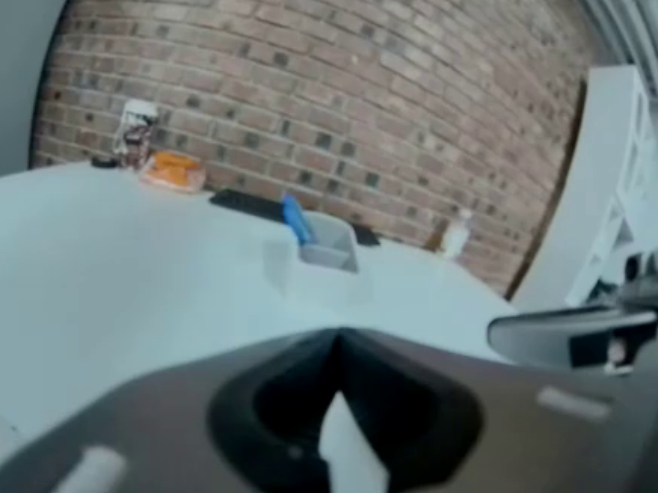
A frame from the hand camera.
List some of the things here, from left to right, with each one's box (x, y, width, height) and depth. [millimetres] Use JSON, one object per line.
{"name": "black keyboard", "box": [210, 188, 170, 59], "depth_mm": 536}
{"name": "white bottle", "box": [439, 208, 33, 51], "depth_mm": 696}

